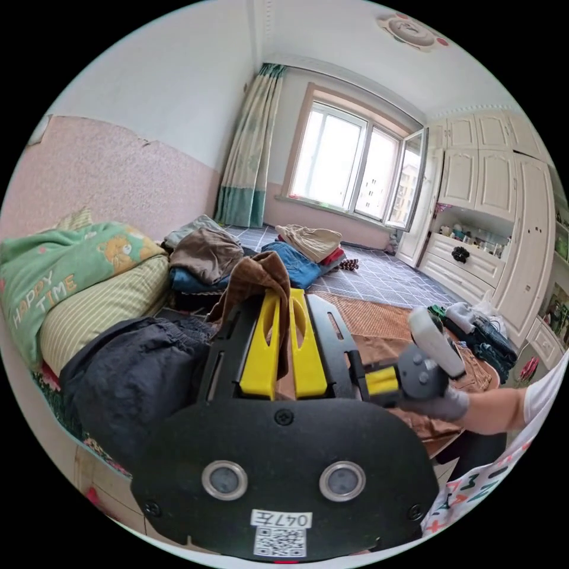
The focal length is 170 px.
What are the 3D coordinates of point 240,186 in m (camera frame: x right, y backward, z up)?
(-0.726, -2.356, 1.646)

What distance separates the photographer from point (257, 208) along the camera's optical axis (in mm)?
2638

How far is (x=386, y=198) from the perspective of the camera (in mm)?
3151

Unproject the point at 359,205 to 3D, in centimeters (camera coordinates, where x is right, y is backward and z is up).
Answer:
(162.6, -322.2, 181.6)

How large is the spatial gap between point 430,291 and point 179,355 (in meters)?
2.725

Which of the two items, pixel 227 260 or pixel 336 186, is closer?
pixel 227 260

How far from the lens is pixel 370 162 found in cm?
277.0

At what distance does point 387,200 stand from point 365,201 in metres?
0.606

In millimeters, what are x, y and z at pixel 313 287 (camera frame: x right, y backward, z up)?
(182, -1099, 4)

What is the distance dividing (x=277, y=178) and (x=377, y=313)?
279.6cm

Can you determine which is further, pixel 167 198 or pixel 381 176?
pixel 381 176

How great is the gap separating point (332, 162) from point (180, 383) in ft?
13.002

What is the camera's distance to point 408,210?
262.3 cm

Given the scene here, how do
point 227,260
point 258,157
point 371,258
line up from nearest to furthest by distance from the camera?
point 227,260, point 258,157, point 371,258

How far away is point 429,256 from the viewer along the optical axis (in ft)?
7.511

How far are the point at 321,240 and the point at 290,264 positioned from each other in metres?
0.522

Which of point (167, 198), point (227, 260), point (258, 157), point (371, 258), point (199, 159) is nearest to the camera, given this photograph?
point (227, 260)

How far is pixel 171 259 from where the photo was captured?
2.126ft

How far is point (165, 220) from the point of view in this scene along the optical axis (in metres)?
1.266

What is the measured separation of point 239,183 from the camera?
234.0 centimetres

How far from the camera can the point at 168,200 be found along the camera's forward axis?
1.215 metres

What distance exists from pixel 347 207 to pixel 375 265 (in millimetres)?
1656

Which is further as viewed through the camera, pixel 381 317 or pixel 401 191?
pixel 401 191
